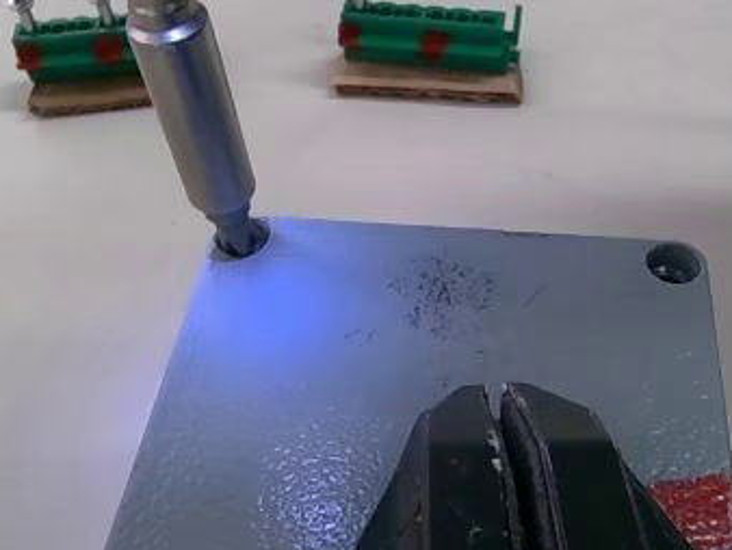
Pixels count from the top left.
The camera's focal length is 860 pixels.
When you look at this picture and think about how far things are from the camera, which would you say is nearer, the grey lid seen at <373, 388> or the spot at pixel <395, 481>?
spot at pixel <395, 481>
Tell me if the spot at pixel <373, 44> is nearer to the camera than 11 centimetres. (yes/no)
no
Work out how far the grey lid seen at <373, 388> is from the spot at pixel <395, 481>. (Unit: cm) Just the number.
3
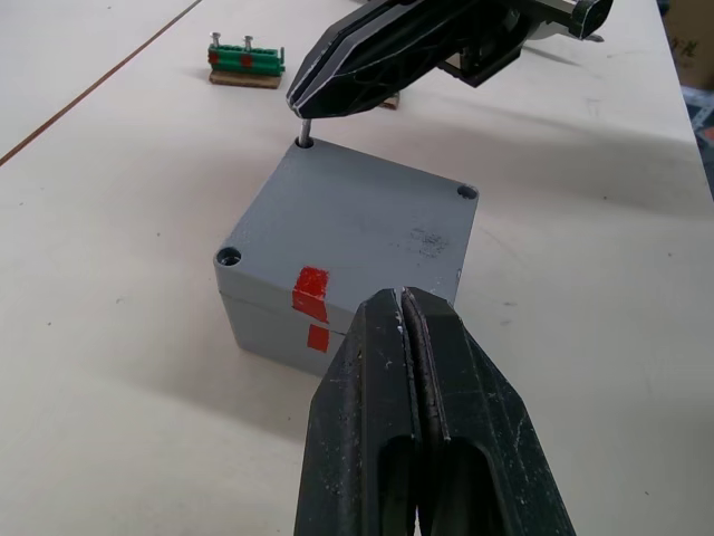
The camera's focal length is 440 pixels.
When you look at this picture and think about how far things are from the camera, which would you say is nearer, the small green terminal block seen at <243, 61> or the screw seen at <304, 141>?
screw
Tell me if the lid seen at <374, 227> is nearer to the camera than 7 centimetres. (yes/no)
no
Work out how far the screw seen at <304, 141> is from the lid seen at <374, 227>. (Unit: cm) Just the number.
5
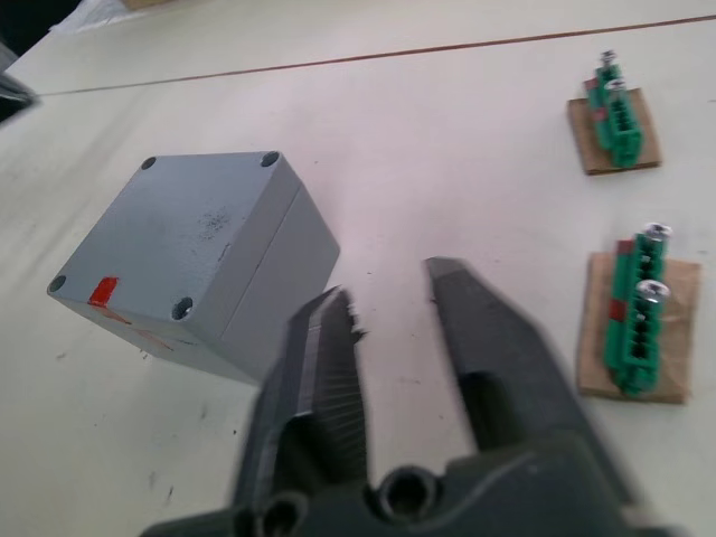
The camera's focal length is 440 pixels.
When you look at this picture and think about how far things are from the camera, which would you say is nearer, the lid seen at <169, 241> or the spot at pixel <29, 215>?
lid seen at <169, 241>
Tell me if the spot at pixel <201, 463> is nearer to the camera than 23 centimetres. (yes/no)
yes
Work out how far the spot at pixel <29, 215> is from the spot at pixel <54, 170>. (Unit: cm) Just the number.
5
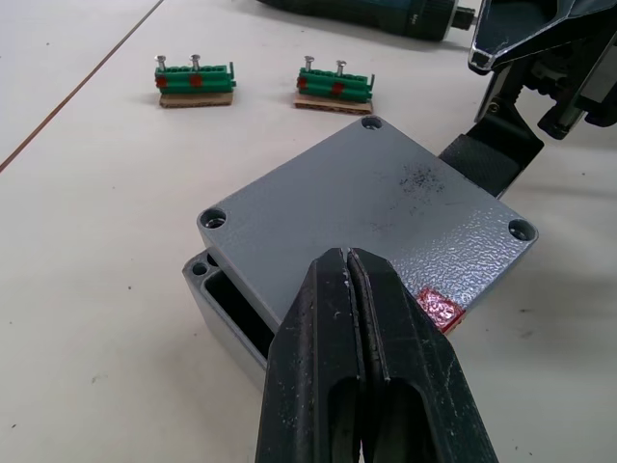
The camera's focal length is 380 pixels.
When you look at this picture and think about how far things are from the camera, which would you say is nearer, the spot at pixel <58, 447> or the spot at pixel <99, 96>?
spot at pixel <58, 447>
Tell me if the spot at pixel <340, 152> is nearer to the camera than 6.2 centimetres. (yes/no)
no
Work out how far the spot at pixel <414, 339> is from the box seen at <217, 313>. (Unit: cm) Just the number.
7
